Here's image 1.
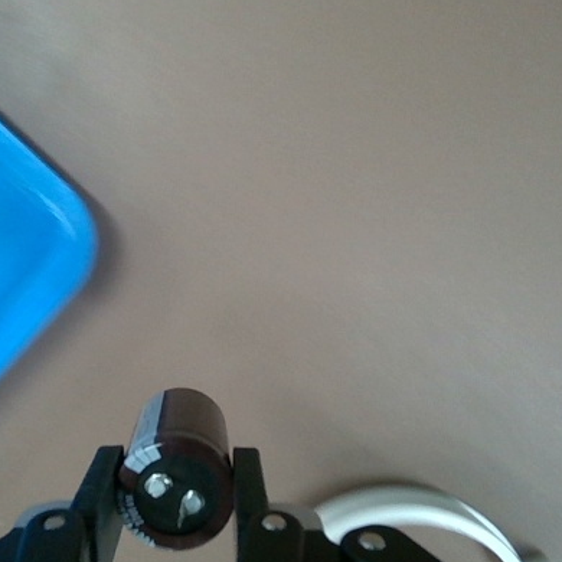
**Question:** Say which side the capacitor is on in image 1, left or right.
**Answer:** left

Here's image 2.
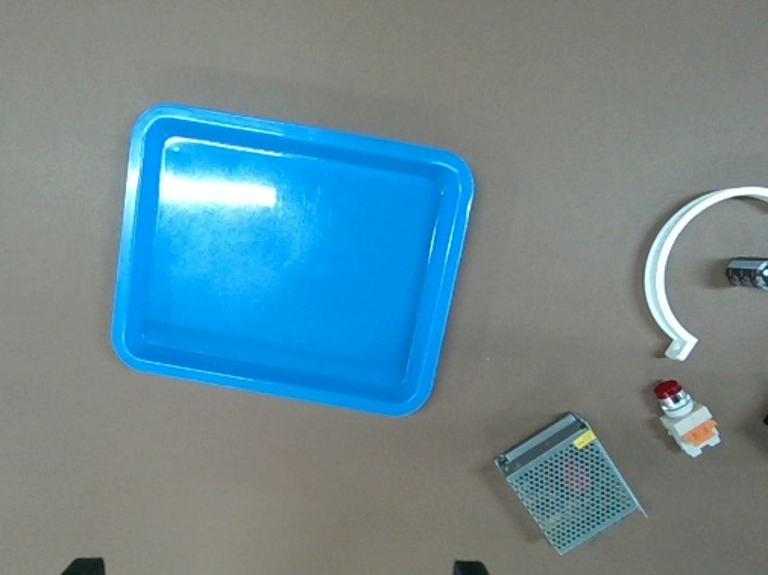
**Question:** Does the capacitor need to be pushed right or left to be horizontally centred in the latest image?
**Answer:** left

